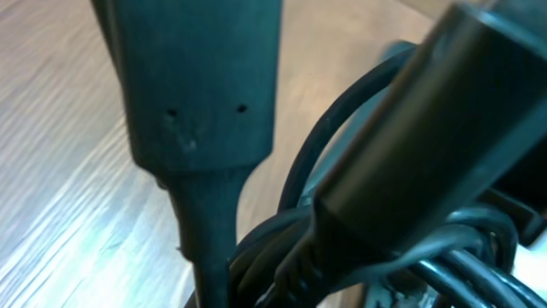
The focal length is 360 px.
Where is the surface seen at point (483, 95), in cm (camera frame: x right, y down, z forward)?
(2.7, -0.8, 4.7)

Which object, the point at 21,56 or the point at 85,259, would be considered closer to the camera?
the point at 85,259

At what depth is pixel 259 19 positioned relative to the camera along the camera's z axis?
51 mm

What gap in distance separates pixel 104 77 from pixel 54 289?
264 mm

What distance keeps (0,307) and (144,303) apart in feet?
0.425

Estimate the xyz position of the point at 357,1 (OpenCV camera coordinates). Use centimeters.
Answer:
(16.1, -29.2, 70.2)

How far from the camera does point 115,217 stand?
0.387 m

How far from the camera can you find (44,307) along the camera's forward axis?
1.075ft

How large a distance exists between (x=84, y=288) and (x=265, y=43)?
380 mm

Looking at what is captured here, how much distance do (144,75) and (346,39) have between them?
0.639 metres

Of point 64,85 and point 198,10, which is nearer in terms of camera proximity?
point 198,10

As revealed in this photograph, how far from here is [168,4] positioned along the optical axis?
0.048 metres

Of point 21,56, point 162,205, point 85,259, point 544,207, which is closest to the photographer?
point 544,207

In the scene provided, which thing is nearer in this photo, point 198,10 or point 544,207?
point 198,10

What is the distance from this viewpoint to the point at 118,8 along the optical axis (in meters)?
0.047

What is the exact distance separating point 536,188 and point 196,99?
5.64 inches

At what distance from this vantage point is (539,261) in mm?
319

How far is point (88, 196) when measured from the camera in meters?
0.387

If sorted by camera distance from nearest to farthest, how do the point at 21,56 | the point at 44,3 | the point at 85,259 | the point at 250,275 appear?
the point at 250,275
the point at 85,259
the point at 21,56
the point at 44,3

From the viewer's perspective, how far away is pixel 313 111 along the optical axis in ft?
1.782

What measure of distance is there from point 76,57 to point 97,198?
199mm

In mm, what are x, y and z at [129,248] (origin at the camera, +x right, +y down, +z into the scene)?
(-157, 102, 377)

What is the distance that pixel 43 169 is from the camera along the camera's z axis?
384 millimetres
